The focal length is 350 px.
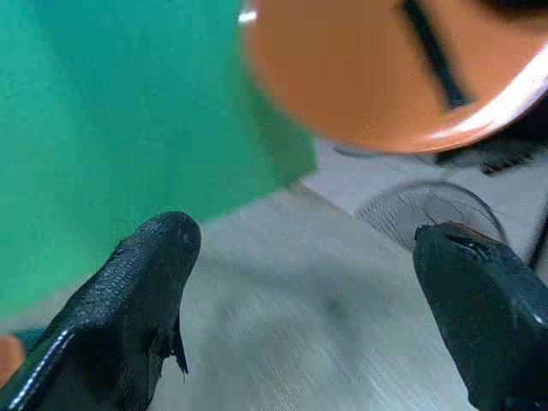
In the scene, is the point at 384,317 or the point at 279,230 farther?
the point at 279,230

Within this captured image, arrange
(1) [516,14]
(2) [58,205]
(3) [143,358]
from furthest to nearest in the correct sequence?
1. (2) [58,205]
2. (1) [516,14]
3. (3) [143,358]

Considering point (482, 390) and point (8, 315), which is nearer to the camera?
point (482, 390)

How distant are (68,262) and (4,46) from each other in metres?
0.199

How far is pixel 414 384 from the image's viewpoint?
0.207 metres

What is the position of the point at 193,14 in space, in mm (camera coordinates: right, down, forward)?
(-81, -176, 318)

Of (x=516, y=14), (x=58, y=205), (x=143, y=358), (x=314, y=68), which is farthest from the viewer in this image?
(x=58, y=205)

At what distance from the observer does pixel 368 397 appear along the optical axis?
8.12 inches

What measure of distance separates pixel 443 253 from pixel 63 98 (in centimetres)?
32.7

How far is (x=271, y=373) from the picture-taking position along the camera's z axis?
23.3cm

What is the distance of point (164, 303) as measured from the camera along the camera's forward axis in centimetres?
7.9

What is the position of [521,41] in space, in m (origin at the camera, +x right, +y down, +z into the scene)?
(0.142, -0.099, 0.210)

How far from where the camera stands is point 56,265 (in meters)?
0.350

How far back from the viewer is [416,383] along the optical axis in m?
0.208

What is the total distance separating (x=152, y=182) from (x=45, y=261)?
128 mm

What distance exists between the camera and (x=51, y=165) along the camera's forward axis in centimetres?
31.4

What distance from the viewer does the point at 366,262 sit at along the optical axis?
300mm

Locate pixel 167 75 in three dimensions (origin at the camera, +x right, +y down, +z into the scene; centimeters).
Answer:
(-10.7, -12.4, 32.9)

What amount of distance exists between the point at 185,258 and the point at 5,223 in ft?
1.041

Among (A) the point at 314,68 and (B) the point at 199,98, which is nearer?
(A) the point at 314,68

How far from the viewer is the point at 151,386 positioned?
74 mm

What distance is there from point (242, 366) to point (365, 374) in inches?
3.23
